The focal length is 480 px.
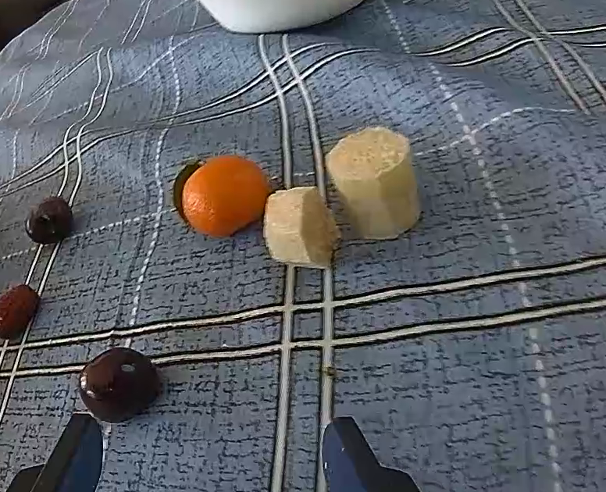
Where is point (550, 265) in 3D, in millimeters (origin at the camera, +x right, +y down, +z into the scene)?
(89, 5, 155)

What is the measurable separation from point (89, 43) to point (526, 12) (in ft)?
1.44

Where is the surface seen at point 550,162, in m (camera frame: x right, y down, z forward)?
(0.099, -0.035, 0.171)

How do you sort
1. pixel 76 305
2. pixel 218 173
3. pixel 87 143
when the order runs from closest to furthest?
pixel 218 173, pixel 76 305, pixel 87 143

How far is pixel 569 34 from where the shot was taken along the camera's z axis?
0.22 m

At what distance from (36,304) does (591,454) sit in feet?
0.81

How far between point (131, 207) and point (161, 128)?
58mm

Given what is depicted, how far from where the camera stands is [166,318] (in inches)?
7.47

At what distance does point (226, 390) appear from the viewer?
162 mm

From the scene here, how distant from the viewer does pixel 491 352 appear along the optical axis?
0.469ft

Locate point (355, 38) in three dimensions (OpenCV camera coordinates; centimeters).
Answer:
(3.5, -12.3, 26.7)

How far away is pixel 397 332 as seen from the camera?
0.16 meters

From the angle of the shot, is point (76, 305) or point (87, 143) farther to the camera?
point (87, 143)

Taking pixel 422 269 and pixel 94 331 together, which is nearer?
pixel 422 269

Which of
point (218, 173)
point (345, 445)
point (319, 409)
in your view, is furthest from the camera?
point (218, 173)

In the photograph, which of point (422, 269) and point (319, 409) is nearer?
point (319, 409)

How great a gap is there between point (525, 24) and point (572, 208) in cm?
14.0

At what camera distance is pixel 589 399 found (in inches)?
4.79

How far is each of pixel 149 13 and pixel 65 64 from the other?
0.11 meters

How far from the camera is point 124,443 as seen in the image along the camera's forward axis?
0.16 meters

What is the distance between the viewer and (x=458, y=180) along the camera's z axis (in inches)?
7.52

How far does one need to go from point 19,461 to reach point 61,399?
0.113 feet

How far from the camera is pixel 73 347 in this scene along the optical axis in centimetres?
19.6
